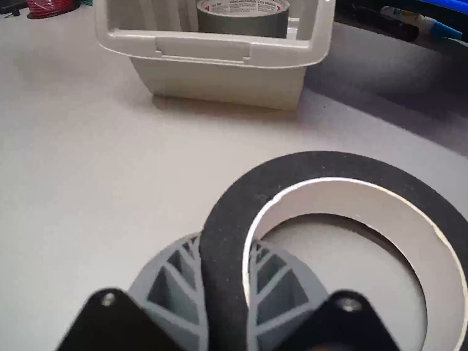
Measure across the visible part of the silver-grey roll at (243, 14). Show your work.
Physical size ≈ 8.3 cm
Opposite edges: (196, 11), (287, 17)
Size in pixels = √((287 − 196)² + (17 − 11)²) = 91 px
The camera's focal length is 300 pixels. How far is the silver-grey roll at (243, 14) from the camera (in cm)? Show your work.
Distance from the camera = focal length × physical size ÷ size in pixels = 300 × 8.3 ÷ 91 = 27.4 cm
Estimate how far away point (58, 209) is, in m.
0.164
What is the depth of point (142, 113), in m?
0.237
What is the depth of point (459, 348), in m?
0.080
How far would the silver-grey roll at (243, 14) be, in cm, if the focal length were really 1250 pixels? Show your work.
Distance from the camera = focal length × physical size ÷ size in pixels = 1250 × 8.3 ÷ 91 = 114.0 cm
